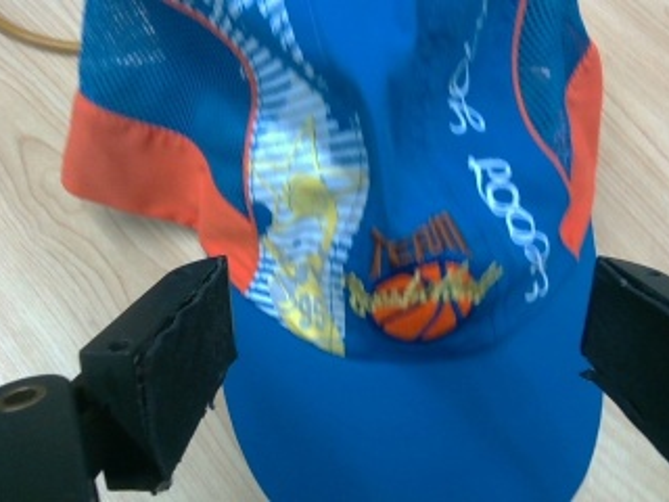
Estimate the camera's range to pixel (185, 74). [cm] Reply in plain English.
The depth is 14.5 centimeters.
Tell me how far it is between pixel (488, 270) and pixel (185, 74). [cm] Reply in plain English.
It comes to 11.0 centimeters.
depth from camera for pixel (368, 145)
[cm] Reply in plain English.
Approximately 11.0 centimeters.
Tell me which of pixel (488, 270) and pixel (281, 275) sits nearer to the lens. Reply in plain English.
Pretty sure it's pixel (488, 270).
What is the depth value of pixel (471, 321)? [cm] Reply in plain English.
The depth is 13.4 centimeters.
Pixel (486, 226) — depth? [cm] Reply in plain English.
The camera is 12.4 centimeters from pixel (486, 226).
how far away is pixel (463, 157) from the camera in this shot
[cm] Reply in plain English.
That's 12.5 centimeters.
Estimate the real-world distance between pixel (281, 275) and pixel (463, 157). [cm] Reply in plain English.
Somewhere around 6.9 centimeters.
